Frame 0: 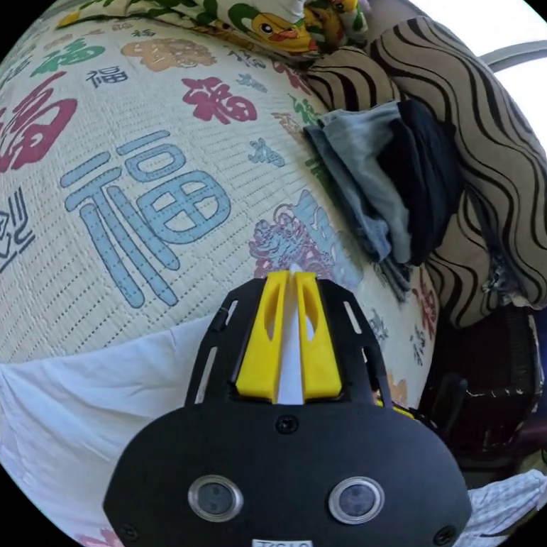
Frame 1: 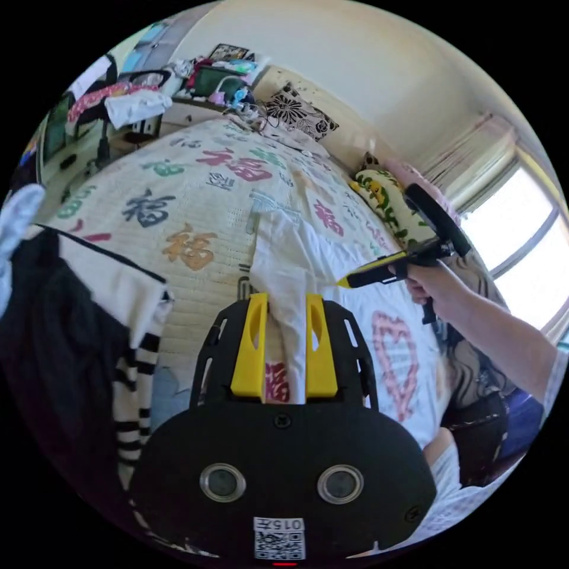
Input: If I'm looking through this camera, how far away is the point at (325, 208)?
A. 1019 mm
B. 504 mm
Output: B. 504 mm
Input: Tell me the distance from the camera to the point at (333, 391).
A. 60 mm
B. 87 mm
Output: A. 60 mm
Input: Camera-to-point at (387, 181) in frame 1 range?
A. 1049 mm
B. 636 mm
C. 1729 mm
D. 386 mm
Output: A. 1049 mm
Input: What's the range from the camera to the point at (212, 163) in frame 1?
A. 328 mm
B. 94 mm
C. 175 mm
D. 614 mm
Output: A. 328 mm
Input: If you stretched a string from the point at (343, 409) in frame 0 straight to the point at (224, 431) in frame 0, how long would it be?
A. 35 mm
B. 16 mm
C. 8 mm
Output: A. 35 mm
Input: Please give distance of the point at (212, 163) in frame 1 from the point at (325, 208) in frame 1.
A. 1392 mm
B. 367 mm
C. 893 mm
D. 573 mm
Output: B. 367 mm
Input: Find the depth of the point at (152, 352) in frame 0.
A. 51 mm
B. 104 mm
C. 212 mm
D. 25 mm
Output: B. 104 mm
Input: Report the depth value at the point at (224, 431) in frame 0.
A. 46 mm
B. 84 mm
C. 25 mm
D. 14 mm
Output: A. 46 mm
